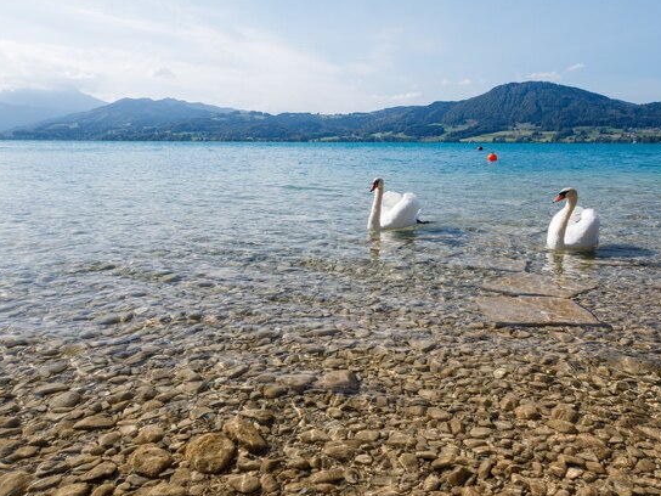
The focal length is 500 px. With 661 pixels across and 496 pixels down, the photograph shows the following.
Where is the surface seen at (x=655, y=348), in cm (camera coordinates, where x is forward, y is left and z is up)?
(600, -391, -121)

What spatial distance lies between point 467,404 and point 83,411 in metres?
3.50

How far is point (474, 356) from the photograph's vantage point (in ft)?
18.8

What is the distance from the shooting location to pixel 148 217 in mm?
16572

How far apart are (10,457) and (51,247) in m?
8.79

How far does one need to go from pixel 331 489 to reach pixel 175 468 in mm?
1173

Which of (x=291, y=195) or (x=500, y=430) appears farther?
(x=291, y=195)

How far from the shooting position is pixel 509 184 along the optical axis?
106ft

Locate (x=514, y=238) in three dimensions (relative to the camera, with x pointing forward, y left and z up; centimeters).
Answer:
(1335, -492, 24)

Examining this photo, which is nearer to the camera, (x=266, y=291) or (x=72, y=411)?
(x=72, y=411)

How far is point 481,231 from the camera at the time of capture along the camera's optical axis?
14.4m

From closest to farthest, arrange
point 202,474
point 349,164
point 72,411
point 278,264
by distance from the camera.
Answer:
point 202,474, point 72,411, point 278,264, point 349,164

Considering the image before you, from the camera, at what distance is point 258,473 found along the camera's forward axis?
12.2ft

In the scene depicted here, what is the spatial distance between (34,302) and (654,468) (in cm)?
785

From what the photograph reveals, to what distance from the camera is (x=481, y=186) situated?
1196 inches

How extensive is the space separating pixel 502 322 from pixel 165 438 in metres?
4.63

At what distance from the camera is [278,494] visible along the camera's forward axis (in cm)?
351

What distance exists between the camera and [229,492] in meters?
3.51

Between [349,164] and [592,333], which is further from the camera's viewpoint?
[349,164]

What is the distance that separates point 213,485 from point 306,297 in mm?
4520

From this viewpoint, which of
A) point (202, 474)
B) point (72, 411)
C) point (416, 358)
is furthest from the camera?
point (416, 358)

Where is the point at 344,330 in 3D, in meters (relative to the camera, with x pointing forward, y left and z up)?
(6.59, -0.18, -1.08)

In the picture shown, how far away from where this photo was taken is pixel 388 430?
4253 millimetres
